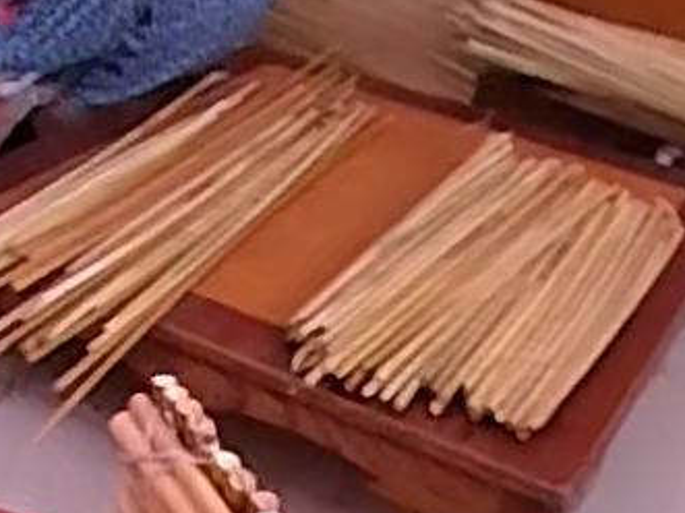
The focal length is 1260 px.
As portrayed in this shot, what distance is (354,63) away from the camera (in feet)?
5.437

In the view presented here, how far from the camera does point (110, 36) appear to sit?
4.714ft

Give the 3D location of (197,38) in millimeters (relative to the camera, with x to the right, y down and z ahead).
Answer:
(-170, -256, 1471)

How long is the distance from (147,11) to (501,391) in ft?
2.145

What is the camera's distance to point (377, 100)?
1.523 m

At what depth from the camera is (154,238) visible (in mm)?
1172

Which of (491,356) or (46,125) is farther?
(46,125)

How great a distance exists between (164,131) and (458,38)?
475 millimetres

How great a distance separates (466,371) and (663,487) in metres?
0.292

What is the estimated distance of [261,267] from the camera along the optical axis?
1189mm

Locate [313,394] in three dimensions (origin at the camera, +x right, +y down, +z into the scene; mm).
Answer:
(-24, 111, 1022)

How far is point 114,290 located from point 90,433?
16.6cm

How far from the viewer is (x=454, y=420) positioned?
0.992 meters

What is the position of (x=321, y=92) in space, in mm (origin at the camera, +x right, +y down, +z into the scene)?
(-26, -201, 1543)

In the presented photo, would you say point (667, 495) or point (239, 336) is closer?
point (239, 336)

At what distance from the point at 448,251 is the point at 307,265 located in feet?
0.453

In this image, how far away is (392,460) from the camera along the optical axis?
100.9 centimetres

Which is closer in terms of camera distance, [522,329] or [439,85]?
[522,329]

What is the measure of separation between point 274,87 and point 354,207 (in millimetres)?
311

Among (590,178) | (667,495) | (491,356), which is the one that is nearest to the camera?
(491,356)

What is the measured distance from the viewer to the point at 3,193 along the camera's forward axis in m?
1.210

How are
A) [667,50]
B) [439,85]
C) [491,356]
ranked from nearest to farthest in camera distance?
[491,356], [667,50], [439,85]

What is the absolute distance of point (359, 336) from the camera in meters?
1.047
